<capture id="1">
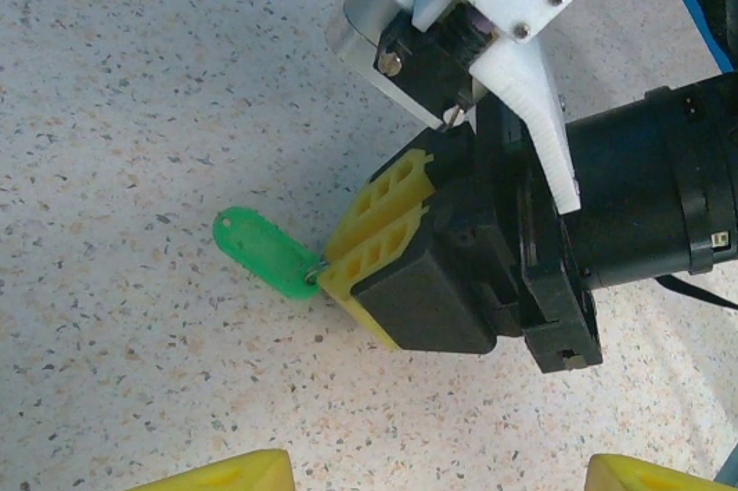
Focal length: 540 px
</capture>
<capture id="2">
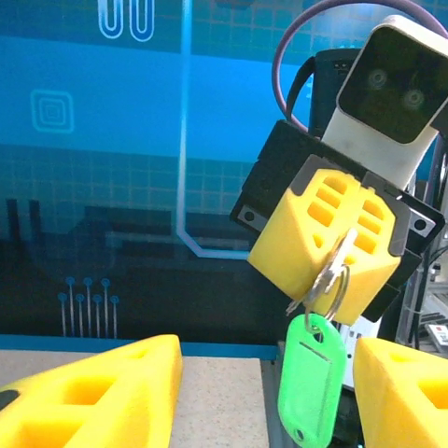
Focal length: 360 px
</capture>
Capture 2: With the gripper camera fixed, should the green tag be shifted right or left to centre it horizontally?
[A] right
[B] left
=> B
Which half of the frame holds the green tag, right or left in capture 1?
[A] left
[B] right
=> A
